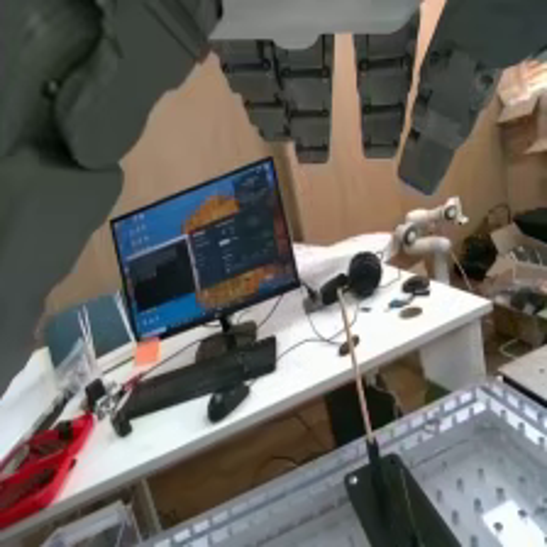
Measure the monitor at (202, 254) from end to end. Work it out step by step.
Actual size ≈ 53.8 cm
Endpoints: (124, 285), (286, 222)
Size in pixels = √((286 − 124)² + (285 − 222)²) = 174 px
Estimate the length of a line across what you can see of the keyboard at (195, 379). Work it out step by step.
Actual size ≈ 44.1 cm
Endpoints: (123, 404), (274, 354)
Size in pixels = √((274 − 123)² + (404 − 354)²) = 159 px
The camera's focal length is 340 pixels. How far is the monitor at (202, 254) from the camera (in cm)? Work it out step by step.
Depth = focal length × actual size / size in pixels = 340 × 53.8 / 174 = 105.1 cm
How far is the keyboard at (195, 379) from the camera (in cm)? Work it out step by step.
Depth = focal length × actual size / size in pixels = 340 × 44.1 / 159 = 94.3 cm
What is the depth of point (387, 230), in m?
2.766
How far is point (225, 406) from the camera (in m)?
0.735
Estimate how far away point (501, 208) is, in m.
3.049
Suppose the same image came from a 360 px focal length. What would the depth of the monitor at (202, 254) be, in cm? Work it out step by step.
Depth = focal length × actual size / size in pixels = 360 × 53.8 / 174 = 111.3 cm
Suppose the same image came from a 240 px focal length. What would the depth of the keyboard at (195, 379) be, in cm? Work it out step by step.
Depth = focal length × actual size / size in pixels = 240 × 44.1 / 159 = 66.6 cm
